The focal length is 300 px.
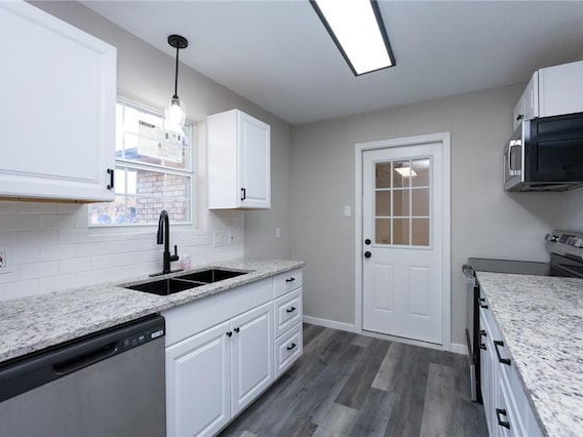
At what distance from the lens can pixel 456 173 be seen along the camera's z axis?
2918 millimetres

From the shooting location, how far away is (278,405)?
6.73 feet

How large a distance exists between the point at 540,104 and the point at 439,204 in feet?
4.06

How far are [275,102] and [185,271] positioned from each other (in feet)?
6.28

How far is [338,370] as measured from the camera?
8.31ft

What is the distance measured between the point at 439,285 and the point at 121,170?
2968 mm

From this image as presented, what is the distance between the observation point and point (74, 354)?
1.01m

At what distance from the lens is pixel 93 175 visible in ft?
4.61

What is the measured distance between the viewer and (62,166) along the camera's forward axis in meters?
1.29

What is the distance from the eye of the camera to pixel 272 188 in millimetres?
3362

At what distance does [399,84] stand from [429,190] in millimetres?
1079

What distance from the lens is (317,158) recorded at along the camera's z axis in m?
3.60

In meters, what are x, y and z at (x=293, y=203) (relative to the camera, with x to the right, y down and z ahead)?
(0.01, -0.19, 3.77)

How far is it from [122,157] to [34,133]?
76 cm

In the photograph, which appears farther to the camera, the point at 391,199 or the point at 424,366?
the point at 391,199

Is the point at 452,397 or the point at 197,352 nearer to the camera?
the point at 197,352

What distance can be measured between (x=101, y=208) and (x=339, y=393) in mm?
2080

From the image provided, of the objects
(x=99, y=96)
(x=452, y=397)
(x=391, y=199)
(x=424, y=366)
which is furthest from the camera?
(x=391, y=199)

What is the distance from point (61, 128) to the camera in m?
1.28

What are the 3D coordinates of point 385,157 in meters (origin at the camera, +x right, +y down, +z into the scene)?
(1.01, -0.66, 3.27)

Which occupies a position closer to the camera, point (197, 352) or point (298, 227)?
point (197, 352)

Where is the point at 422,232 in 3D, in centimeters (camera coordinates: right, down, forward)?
(134, 14, 311)

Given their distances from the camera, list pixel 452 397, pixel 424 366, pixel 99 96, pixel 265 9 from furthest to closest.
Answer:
pixel 424 366
pixel 452 397
pixel 265 9
pixel 99 96
